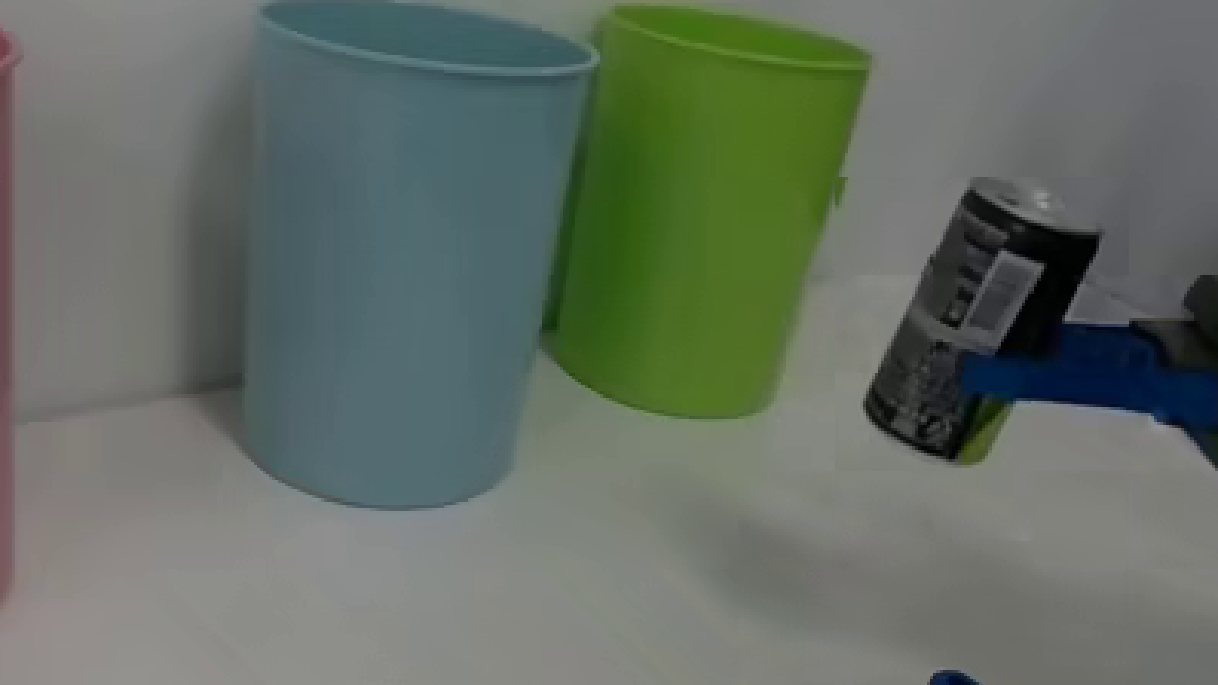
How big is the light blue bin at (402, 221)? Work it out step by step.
Actual size ≈ 25.3 cm
Edges: (350, 499), (432, 7)
Apparent size = √((432 − 350)² + (499 − 7)²) = 499 px
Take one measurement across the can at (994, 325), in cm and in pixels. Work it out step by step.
Actual size ≈ 5.1 cm
Edges: (919, 286), (1041, 350)
Apparent size = √((1041 − 919)² + (350 − 286)²) = 138 px
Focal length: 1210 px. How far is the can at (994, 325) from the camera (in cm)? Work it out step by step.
Distance = focal length × actual size / apparent size = 1210 × 5.1 / 138 = 44.7 cm
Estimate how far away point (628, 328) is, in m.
0.71
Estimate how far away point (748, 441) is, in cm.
71.7
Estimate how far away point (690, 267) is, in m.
0.68
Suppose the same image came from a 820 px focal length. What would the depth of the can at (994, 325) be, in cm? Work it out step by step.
Distance = focal length × actual size / apparent size = 820 × 5.1 / 138 = 30.3 cm
